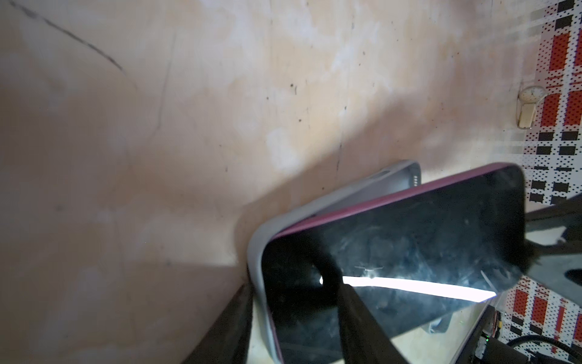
Relative to the gripper, the smudged phone seen at (409, 252) is on the right.
To point straight at the smudged phone seen at (409, 252), the robot's hand shifts in its camera picture up.
Along the gripper's pointing direction, the smudged phone seen at (409, 252) lies ahead of the fingertips by 15 millimetres.
